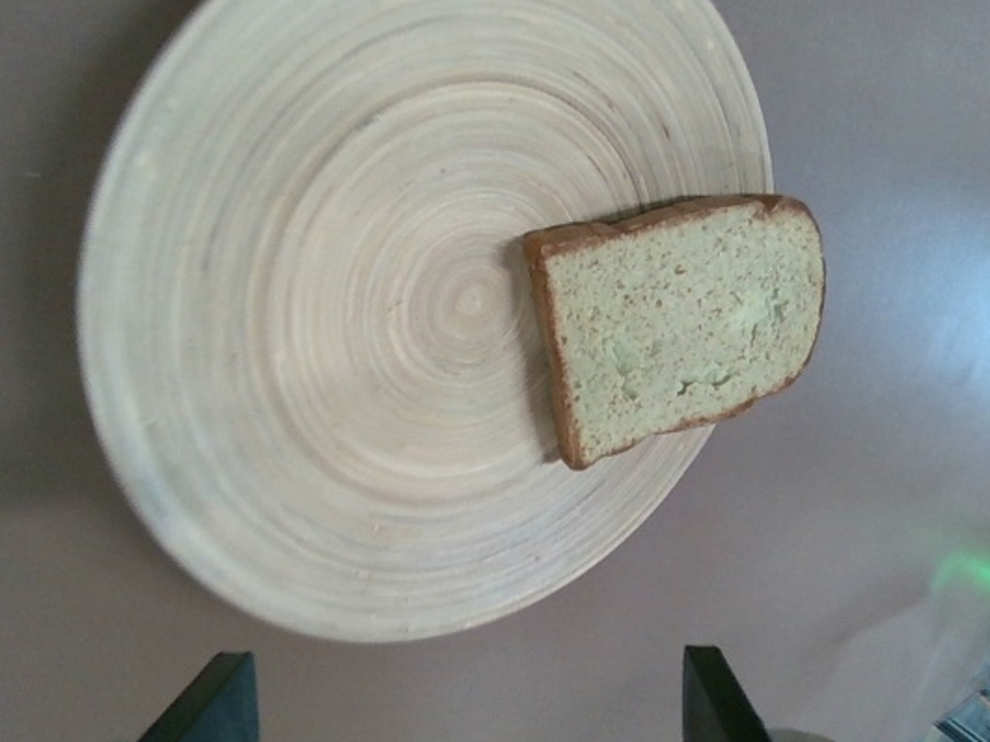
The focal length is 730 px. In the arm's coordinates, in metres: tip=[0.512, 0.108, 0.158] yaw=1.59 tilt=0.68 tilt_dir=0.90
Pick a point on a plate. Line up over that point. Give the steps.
Plate: pixel (316, 358)
Spot straight below the gripper: (284, 401)
Gap right in the picture ≈ 0.015 m
Gap up in the picture ≈ 0.012 m
Picture right, in the arm's axes = (cos(yaw), sin(yaw)) = (cos(1.59), sin(1.59)) = (-0.019, 1.000)
Picture up, in the arm's axes = (-sin(yaw), cos(yaw)) = (-1.000, -0.019)
Move = gap right × picture right + gap up × picture up = 0.015 × (-0.019, 1.000) + 0.012 × (-1.000, -0.019) = (-0.012, 0.015) m
Goal = tip + move = (0.512, 0.108) + (-0.012, 0.015) = (0.500, 0.123) m
Distance to move = √((-0.012)² + 0.015²) = 0.019 m
Lined up before moving (within 0.02 m)? 0.019 < 0.02, so yes
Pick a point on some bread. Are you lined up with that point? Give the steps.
Bread: pixel (681, 312)
Spot straight below the gripper: (284, 401)
Gap right in the picture ≈ 0.176 m
Gap up in the picture ≈ 0.005 m
Picture right, in the arm's axes = (cos(yaw), sin(yaw)) = (cos(1.59), sin(1.59)) = (-0.019, 1.000)
Picture up, in the arm's axes = (-sin(yaw), cos(yaw)) = (-1.000, -0.019)
Move = gap right × picture right + gap up × picture up = 0.176 × (-0.019, 1.000) + 0.005 × (-1.000, -0.019) = (-0.008, 0.176) m
Goal = tip + move = (0.512, 0.108) + (-0.008, 0.176) = (0.504, 0.284) m
Distance to move = √((-0.008)² + 0.176²) = 0.176 m
Lined up (within 0.02 m)? 0.176 ≥ 0.02, so no
